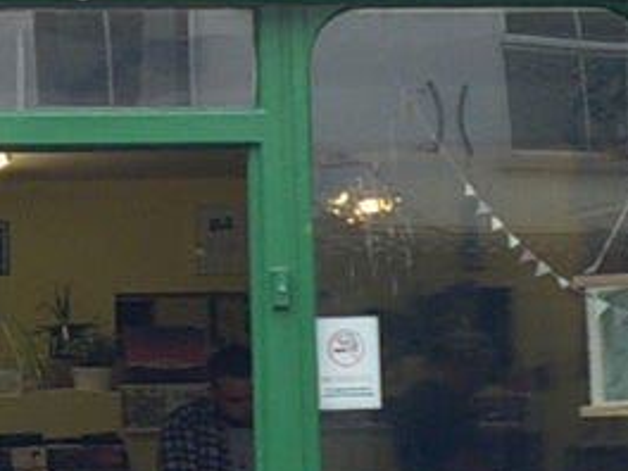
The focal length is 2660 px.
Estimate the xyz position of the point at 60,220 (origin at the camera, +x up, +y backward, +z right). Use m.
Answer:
(0.06, -10.43, -0.99)

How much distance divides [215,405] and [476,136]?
13.8 ft

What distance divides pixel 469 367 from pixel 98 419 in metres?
5.06

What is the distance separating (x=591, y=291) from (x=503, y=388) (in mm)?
335

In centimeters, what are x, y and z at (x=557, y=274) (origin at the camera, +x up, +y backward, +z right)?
(-10, -678, 61)

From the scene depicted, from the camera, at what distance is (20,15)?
21.0 ft

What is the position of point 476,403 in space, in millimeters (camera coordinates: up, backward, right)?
(-419, -6718, 403)

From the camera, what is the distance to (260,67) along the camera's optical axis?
6513 millimetres

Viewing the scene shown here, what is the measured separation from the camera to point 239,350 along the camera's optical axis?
9.52 m

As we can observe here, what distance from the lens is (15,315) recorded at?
37.3ft

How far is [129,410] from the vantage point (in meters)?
11.6

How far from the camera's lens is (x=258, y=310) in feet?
21.3

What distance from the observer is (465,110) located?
6.72 m

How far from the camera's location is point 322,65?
260 inches

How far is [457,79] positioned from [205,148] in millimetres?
662

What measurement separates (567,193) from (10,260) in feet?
13.9

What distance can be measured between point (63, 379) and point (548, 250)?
5.13 meters

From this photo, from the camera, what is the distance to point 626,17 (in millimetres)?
6790
